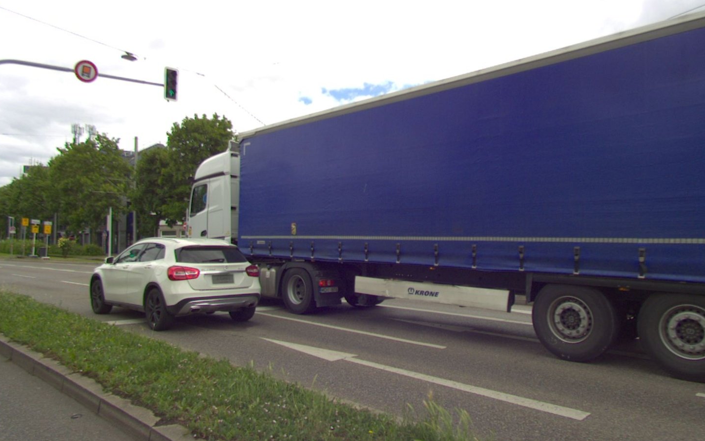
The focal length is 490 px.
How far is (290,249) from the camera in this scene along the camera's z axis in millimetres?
10196

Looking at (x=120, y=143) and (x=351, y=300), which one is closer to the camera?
(x=351, y=300)

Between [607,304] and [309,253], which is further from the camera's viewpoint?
[309,253]

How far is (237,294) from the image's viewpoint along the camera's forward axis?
7.23 metres

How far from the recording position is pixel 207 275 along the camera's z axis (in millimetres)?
7186

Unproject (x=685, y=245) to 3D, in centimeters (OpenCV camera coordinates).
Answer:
(364, 26, 519)

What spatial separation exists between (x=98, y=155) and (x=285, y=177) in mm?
55289

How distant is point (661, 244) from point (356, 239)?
4.85 metres

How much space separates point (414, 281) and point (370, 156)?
226 centimetres

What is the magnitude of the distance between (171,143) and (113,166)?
2653 centimetres

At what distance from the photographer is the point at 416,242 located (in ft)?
25.8

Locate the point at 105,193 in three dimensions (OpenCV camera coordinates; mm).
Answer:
(-26551, -2820, 53423)

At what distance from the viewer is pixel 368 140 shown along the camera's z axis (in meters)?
8.71

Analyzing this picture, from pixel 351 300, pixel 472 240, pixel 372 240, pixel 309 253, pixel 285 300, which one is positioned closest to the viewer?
pixel 472 240

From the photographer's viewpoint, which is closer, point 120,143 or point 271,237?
point 271,237

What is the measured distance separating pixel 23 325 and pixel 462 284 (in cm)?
686

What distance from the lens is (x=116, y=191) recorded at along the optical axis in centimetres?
5426

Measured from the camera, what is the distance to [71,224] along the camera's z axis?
61155 mm

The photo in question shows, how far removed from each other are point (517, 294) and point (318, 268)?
17.5 feet

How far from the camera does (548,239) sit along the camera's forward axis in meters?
6.29

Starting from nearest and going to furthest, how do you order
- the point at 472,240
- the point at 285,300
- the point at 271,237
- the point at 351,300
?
the point at 472,240
the point at 285,300
the point at 351,300
the point at 271,237

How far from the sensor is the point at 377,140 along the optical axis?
27.9 feet

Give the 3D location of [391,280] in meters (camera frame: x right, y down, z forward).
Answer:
(0.69, 1.02, 8.47)
